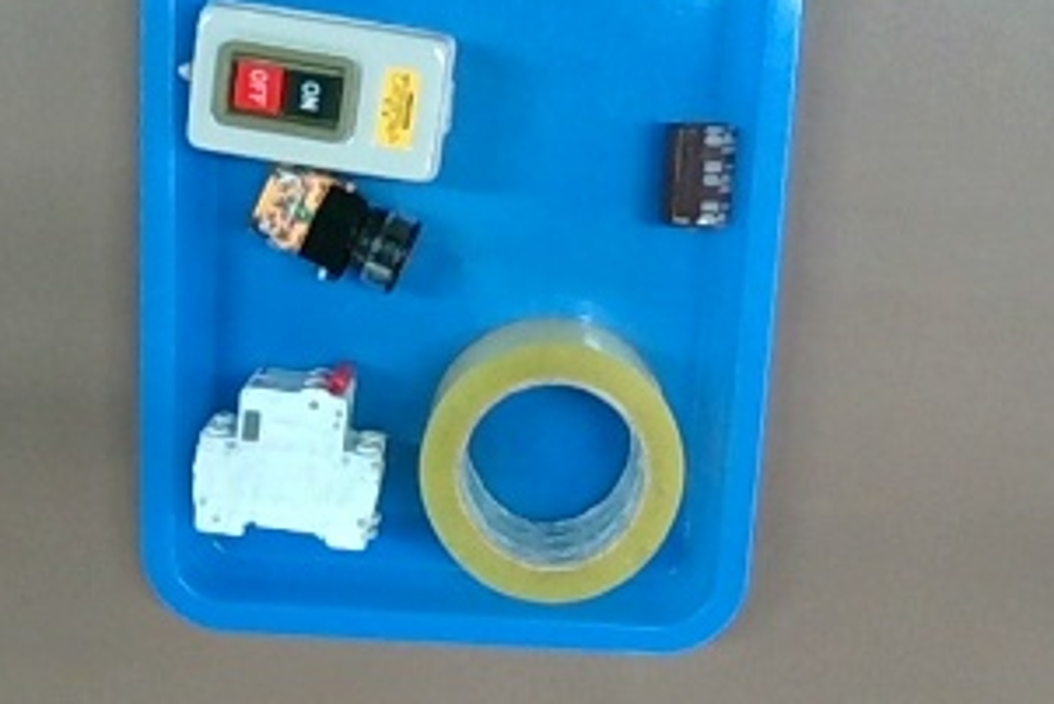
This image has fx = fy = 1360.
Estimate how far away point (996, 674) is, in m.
0.627
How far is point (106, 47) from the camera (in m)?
0.570
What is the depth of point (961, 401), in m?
0.600
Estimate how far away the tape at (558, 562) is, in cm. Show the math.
Real span ≈ 11.8 cm
Edge pixels: (553, 320), (553, 600)
Span in pixels = 600 - 320 = 280 px
Distance from the camera = focal length · real span / span in pixels = 1360 · 11.8 / 280 = 57.3 cm
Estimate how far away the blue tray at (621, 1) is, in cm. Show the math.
Real span ≈ 26.3 cm
Edge pixels: (142, 231), (778, 266)
Span in pixels = √((778 - 142)² + (266 - 231)²) = 637 px
Distance from the camera = focal length · real span / span in pixels = 1360 · 26.3 / 637 = 56.2 cm
